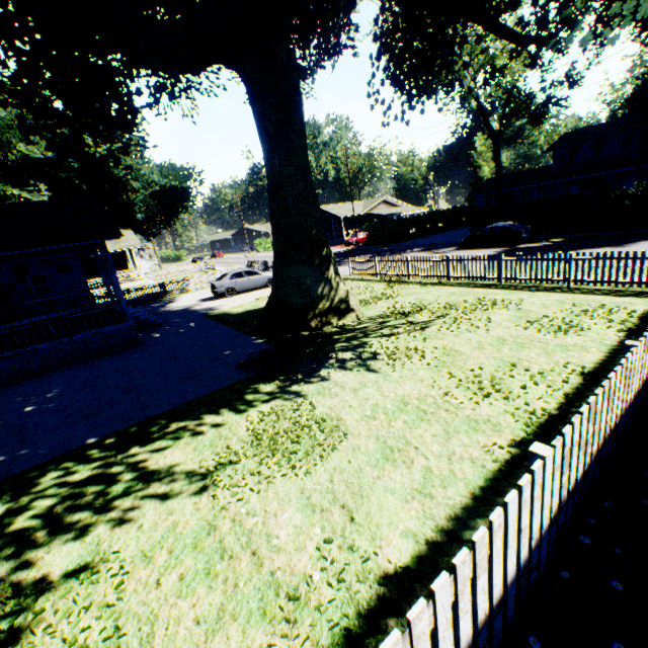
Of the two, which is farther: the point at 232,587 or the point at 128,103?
the point at 128,103

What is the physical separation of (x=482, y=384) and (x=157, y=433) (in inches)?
274

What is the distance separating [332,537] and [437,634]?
215 cm

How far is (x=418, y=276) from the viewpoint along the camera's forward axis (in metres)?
17.8

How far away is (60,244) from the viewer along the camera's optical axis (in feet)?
37.5

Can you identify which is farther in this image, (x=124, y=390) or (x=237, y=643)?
(x=124, y=390)

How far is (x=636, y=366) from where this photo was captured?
14.7 ft

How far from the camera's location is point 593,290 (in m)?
11.5

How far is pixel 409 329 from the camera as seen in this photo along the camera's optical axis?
1048 centimetres

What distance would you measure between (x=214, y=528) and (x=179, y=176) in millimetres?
43456

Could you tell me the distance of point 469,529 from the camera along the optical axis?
12.6 ft

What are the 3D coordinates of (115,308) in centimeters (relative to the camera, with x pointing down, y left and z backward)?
(-90, 1191, -1855)

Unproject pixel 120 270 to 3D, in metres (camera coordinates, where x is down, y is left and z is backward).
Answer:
(-7.08, 27.02, -43.12)

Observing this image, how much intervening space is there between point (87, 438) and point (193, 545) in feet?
15.2

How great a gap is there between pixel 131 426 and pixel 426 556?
6696mm

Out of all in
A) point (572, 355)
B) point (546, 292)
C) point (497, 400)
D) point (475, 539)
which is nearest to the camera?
point (475, 539)

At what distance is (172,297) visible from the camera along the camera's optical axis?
86.7 ft

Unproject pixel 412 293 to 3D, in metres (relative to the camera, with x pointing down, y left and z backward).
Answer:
(-1.45, -4.16, -15.21)

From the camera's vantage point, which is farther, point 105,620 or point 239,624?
point 105,620

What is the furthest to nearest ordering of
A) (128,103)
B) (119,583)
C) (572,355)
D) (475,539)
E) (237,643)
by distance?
(128,103)
(572,355)
(119,583)
(237,643)
(475,539)

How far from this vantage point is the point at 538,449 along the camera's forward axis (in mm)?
2861

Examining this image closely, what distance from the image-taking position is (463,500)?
4.21m

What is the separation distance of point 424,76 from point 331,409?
13041 mm
